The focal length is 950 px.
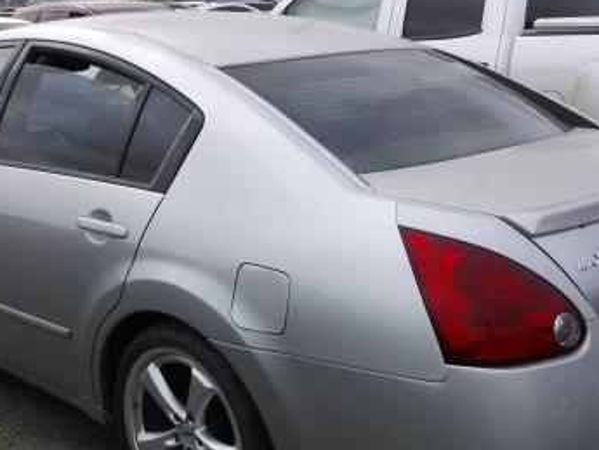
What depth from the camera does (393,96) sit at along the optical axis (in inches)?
122

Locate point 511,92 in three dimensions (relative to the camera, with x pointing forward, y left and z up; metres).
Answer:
(3.54, -0.78, 0.48)

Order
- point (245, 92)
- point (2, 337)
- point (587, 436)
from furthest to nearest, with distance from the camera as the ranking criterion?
point (2, 337)
point (245, 92)
point (587, 436)

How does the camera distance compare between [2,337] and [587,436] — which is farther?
[2,337]

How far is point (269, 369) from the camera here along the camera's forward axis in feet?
7.84

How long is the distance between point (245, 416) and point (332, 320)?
0.43m

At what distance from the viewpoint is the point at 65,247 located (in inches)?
118

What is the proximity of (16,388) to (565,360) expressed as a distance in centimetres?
254

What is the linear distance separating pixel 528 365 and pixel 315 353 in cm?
51

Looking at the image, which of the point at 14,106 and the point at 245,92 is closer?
the point at 245,92

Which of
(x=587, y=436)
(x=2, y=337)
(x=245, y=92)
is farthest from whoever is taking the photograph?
(x=2, y=337)

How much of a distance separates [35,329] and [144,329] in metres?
0.60

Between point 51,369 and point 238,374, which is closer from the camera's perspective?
point 238,374

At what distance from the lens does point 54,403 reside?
3787 mm

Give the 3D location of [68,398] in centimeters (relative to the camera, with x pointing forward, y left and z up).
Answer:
(321, 79, -59)

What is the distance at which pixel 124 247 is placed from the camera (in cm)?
280

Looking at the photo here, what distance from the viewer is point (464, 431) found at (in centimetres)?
215

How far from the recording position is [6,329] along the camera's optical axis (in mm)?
3352

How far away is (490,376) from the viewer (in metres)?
2.13

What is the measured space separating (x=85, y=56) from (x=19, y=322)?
939 mm

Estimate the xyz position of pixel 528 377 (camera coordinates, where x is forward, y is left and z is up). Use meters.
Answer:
(2.13, -0.52, -0.34)

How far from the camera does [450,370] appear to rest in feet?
7.05

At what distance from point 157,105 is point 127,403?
3.06 ft
